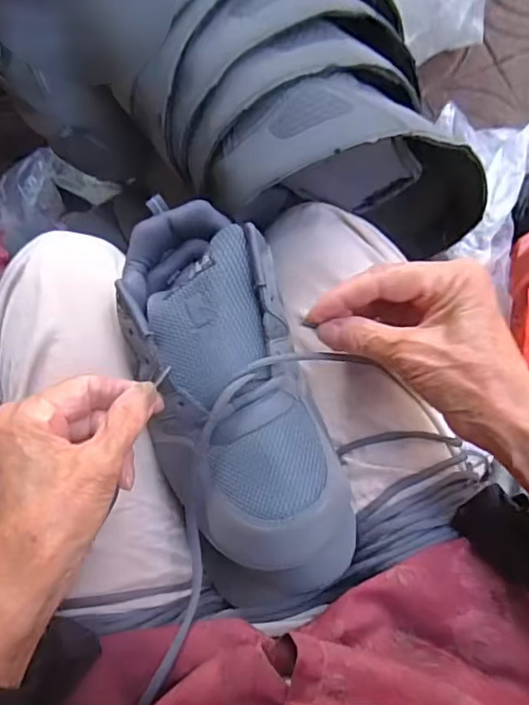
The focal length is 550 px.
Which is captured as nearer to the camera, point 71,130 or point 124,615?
point 124,615

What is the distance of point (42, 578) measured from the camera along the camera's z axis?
23.5 centimetres

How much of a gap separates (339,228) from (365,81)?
96 millimetres

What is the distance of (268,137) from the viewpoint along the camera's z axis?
37.8 cm

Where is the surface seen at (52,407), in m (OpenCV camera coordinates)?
(-0.110, 0.030, 0.279)

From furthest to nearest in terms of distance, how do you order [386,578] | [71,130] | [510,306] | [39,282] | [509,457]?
[510,306] → [71,130] → [39,282] → [386,578] → [509,457]

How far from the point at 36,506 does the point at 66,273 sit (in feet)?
0.611

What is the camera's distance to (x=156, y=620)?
0.330 metres

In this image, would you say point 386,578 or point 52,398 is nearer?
point 52,398

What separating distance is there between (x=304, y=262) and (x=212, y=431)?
15.2 cm

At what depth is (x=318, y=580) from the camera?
32.8cm

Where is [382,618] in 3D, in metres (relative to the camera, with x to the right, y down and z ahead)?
(0.070, 0.160, 0.320)

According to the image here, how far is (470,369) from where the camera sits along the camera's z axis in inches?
11.19

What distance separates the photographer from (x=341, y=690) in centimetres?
26.1

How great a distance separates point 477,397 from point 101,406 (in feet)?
0.651

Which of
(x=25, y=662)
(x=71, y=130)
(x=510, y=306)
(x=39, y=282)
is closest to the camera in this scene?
(x=25, y=662)

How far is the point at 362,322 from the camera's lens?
1.067 feet

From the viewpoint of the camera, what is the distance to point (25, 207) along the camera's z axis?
77.4 centimetres

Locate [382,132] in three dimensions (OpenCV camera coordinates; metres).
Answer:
(0.073, -0.135, 0.368)

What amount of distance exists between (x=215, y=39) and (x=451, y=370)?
26.1 cm

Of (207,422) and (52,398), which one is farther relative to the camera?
(207,422)

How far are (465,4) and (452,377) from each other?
2.390ft

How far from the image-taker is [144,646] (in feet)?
1.032
